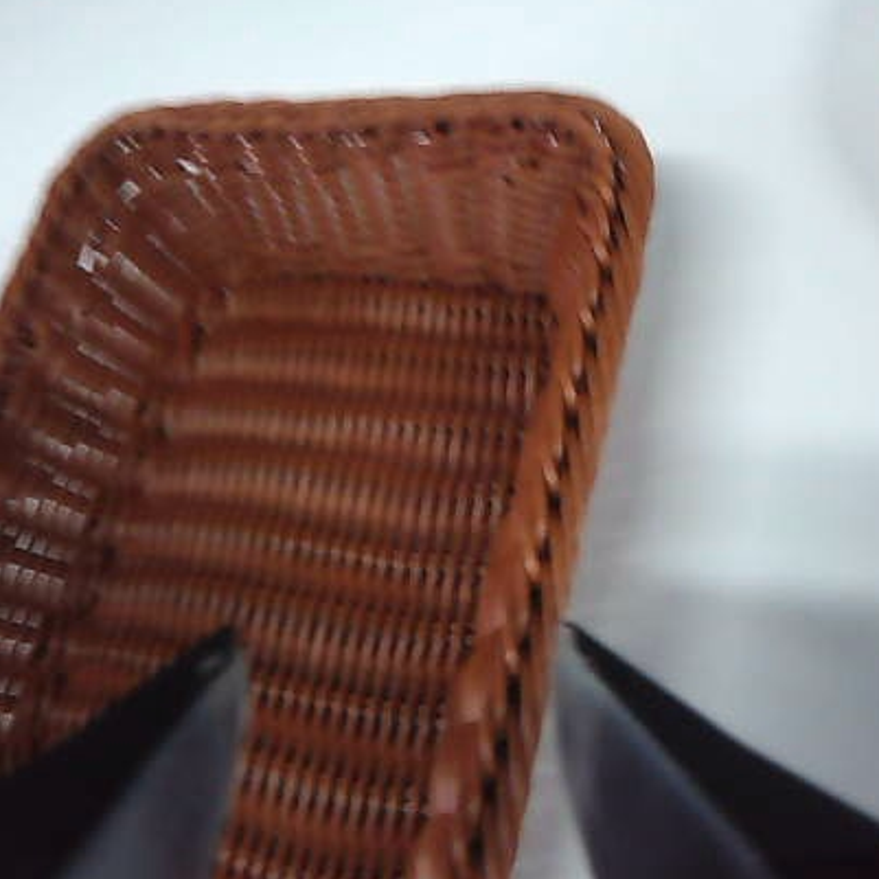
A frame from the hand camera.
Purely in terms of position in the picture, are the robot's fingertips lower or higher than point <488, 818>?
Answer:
In the picture, the robot's fingertips appear higher than point <488, 818>.
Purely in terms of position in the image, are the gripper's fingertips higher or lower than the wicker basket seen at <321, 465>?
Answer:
In the image, the gripper's fingertips appear lower than the wicker basket seen at <321, 465>.
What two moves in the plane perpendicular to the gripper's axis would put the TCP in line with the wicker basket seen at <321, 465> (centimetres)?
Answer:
You'd move 2.6 cm left and 4.5 cm down.
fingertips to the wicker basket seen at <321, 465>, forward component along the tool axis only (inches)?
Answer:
That'd be 7.6 in.
